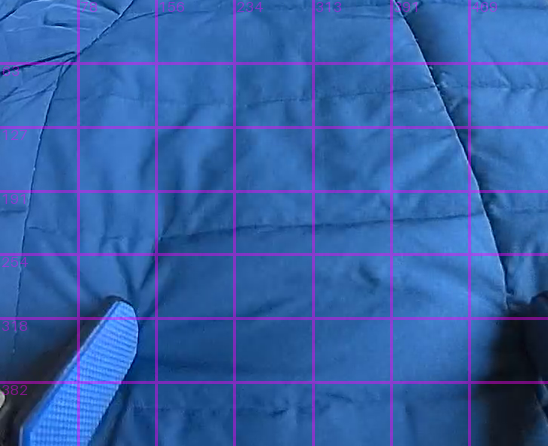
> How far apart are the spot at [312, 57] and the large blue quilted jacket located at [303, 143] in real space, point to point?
About 41 millimeters
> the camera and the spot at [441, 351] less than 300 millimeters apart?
Yes
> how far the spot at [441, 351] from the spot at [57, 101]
About 153 millimeters
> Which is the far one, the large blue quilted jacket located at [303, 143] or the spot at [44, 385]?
The large blue quilted jacket located at [303, 143]
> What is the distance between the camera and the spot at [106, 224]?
About 132 millimeters
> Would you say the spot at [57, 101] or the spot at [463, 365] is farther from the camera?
The spot at [57, 101]
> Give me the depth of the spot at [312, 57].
About 161 millimeters
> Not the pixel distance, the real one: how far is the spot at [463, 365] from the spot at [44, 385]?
About 92 millimeters
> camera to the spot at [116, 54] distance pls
About 172 millimeters
